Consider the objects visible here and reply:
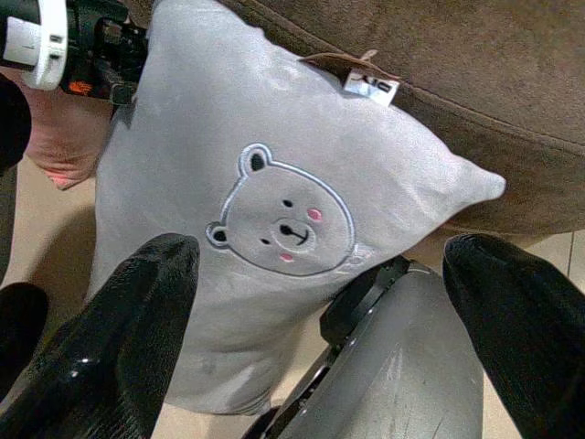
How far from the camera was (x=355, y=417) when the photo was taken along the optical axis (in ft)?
0.418

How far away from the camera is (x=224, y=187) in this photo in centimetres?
20.5

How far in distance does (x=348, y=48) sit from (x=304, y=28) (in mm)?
31

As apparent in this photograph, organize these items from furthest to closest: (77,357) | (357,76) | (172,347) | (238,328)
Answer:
1. (238,328)
2. (357,76)
3. (172,347)
4. (77,357)

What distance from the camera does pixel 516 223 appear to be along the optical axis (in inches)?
12.70

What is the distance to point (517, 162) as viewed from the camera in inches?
9.97

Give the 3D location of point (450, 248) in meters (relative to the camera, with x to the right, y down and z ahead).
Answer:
(0.045, 0.010, 0.103)

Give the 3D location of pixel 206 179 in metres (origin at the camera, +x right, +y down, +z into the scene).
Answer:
(-0.048, -0.019, 0.210)

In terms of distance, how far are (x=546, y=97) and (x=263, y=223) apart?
18.2 centimetres

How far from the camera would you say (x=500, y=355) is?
0.079 m

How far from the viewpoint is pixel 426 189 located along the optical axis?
20.0 cm

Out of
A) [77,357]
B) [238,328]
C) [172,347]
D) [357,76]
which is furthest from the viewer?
[238,328]

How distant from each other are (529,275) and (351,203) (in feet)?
0.420

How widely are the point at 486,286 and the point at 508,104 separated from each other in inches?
7.14

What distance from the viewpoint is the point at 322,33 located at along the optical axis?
8.86 inches

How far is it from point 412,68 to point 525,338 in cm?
18.4

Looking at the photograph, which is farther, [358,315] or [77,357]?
[358,315]

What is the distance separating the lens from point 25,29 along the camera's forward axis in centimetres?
21.3

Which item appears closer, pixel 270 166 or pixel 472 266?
pixel 472 266

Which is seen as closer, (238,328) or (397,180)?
(397,180)

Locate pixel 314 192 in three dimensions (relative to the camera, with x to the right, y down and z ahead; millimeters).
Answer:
(13, -11, 196)

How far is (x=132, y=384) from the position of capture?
63 mm
